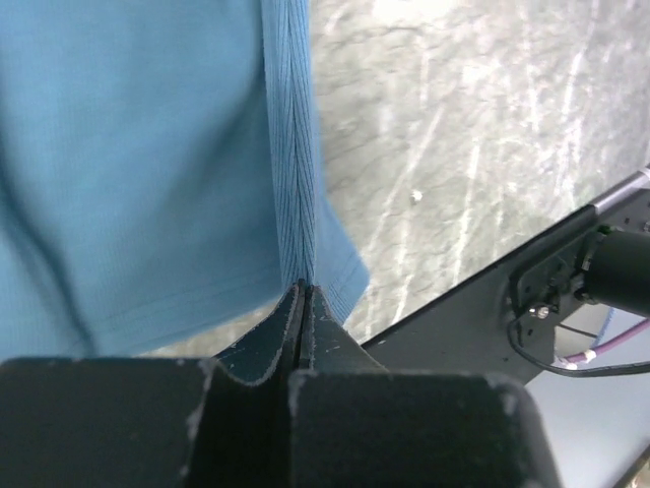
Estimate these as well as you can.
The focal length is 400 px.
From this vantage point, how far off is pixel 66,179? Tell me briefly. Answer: 14.4 cm.
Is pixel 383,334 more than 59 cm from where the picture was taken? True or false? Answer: False
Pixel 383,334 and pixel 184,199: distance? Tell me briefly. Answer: About 14.6 cm.
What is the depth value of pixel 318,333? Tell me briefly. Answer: It's roughly 9.6 cm from the lens.
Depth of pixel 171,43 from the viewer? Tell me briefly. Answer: Looks like 15.3 cm.
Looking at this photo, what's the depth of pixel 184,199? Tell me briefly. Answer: I'd estimate 16.8 cm.
